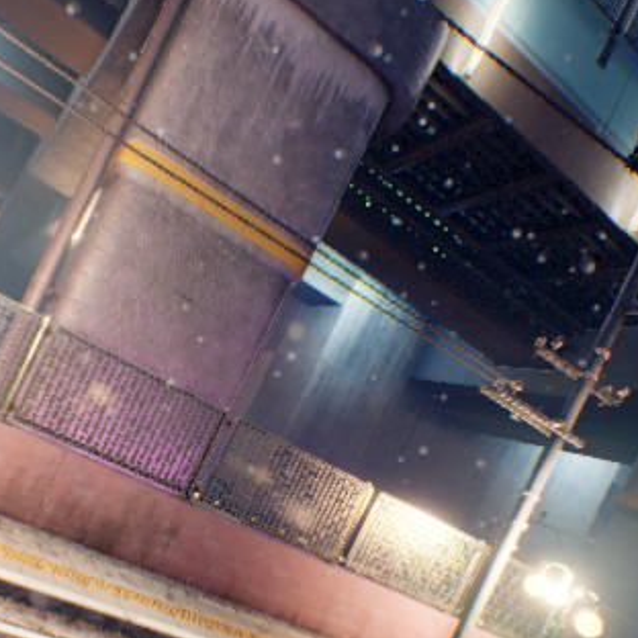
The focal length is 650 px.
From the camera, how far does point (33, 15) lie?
13161 millimetres

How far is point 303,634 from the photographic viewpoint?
8.51m

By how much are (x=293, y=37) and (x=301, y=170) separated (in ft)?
5.82

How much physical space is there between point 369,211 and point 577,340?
24.0 ft

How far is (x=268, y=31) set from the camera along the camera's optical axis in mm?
10150

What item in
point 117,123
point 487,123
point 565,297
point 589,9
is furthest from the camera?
point 589,9

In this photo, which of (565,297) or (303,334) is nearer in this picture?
(565,297)

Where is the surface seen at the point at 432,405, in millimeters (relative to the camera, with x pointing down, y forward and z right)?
(3277, 24515, 3872)

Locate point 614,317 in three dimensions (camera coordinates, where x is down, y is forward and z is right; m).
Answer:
(0.13, 10.62, 4.09)

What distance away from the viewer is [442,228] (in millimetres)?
17062

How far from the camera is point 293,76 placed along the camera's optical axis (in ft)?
34.0

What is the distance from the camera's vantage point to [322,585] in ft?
29.2

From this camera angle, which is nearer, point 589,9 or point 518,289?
point 518,289

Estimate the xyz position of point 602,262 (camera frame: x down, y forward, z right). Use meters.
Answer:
(-1.05, 17.26, 6.27)

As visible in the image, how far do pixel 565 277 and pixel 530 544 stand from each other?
46.7ft

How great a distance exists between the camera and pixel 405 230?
16.8 m

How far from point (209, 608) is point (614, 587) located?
11792mm

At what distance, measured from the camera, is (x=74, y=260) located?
935 cm

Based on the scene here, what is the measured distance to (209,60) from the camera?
968 cm

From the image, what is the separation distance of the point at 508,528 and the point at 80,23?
454 inches

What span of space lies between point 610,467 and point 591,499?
5.15 ft

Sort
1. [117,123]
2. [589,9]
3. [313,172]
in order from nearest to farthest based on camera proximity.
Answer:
[117,123]
[313,172]
[589,9]

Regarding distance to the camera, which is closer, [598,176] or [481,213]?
[598,176]
